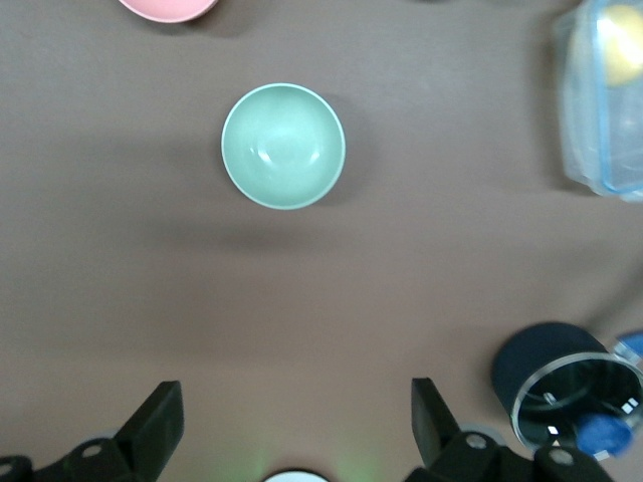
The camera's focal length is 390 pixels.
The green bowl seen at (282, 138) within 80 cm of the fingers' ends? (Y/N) Y
